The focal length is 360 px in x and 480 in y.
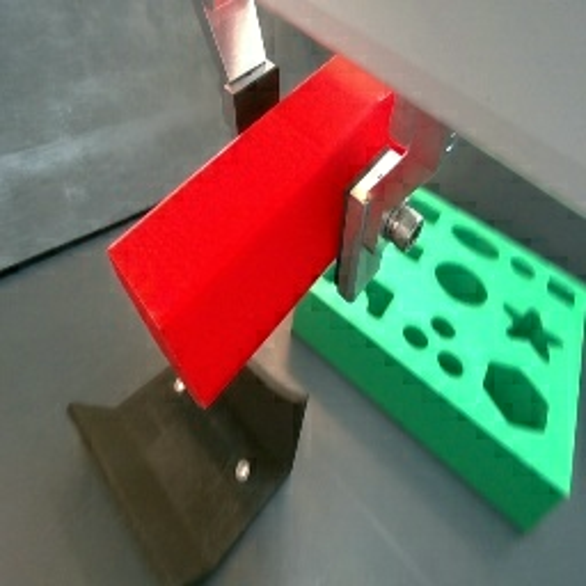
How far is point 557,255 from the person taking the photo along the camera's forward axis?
468 mm

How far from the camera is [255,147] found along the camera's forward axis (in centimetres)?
12.4

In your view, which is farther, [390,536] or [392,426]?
[392,426]

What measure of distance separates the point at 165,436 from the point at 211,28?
0.21 metres

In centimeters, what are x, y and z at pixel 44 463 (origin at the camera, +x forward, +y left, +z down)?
(25.0, 17.1, 9.1)

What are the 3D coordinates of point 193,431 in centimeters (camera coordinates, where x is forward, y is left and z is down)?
(27.3, 7.1, 8.0)

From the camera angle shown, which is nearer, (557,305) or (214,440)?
(214,440)

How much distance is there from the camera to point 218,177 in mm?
119

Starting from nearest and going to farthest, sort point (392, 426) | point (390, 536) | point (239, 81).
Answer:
point (239, 81)
point (390, 536)
point (392, 426)

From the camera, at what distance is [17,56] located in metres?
0.36

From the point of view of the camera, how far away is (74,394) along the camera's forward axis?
28.4 centimetres

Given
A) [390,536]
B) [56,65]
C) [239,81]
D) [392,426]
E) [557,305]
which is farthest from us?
[56,65]

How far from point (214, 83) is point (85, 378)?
0.35 metres

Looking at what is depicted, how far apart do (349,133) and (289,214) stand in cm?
3.2

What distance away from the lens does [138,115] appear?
1.416 ft

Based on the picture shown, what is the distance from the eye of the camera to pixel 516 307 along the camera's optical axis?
1.141 feet

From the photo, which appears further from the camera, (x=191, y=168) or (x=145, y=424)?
(x=191, y=168)

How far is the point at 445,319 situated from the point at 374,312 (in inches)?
2.58

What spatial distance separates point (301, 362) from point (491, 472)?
6.53 inches

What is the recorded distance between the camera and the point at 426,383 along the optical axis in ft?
0.91

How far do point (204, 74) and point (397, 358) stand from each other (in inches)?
15.59

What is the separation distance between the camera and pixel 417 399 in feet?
0.95

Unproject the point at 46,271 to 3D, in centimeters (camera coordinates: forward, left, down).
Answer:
(35.5, 24.0, -1.6)
